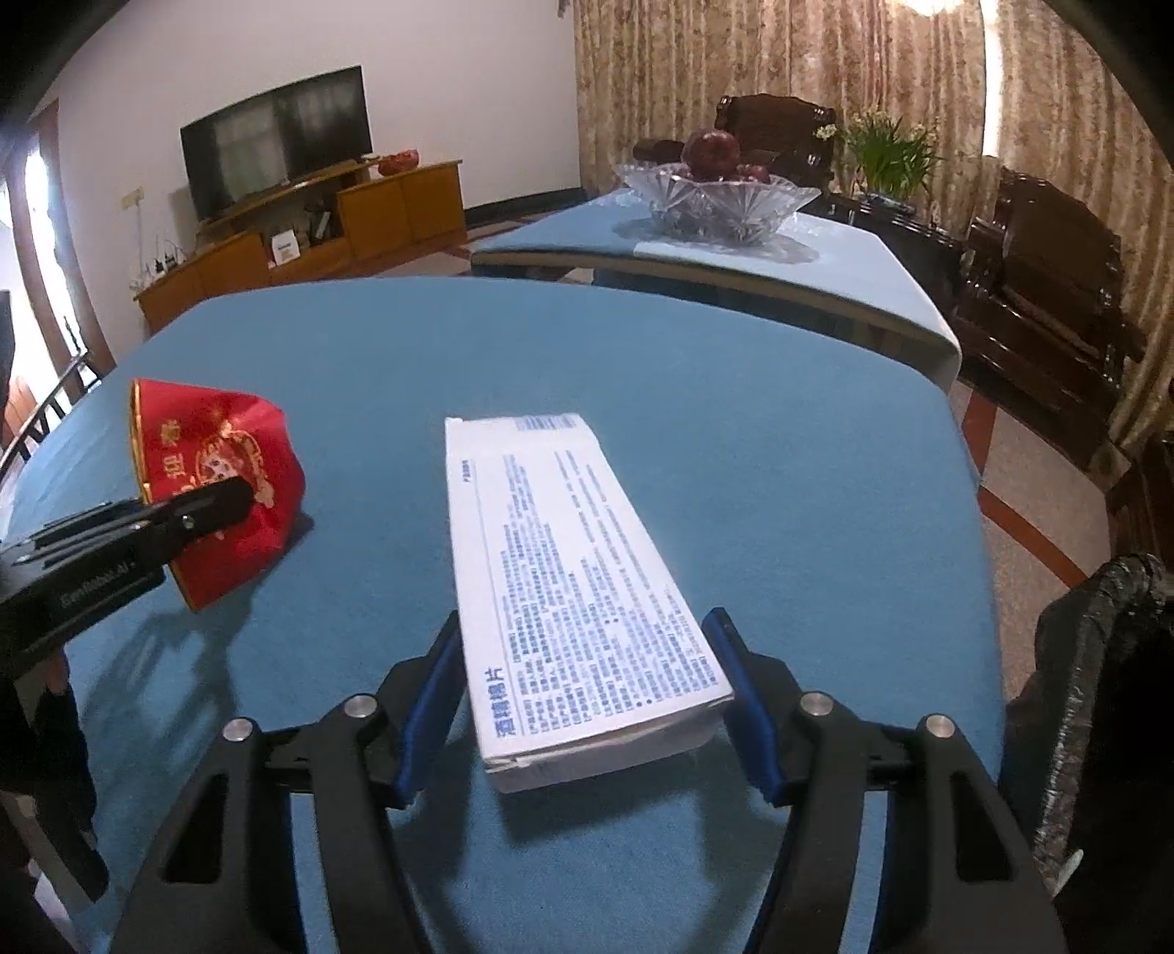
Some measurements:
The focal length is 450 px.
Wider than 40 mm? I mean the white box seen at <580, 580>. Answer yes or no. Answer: yes
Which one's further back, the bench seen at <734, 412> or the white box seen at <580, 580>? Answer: the bench
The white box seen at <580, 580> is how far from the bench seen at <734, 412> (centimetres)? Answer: about 15.3 cm
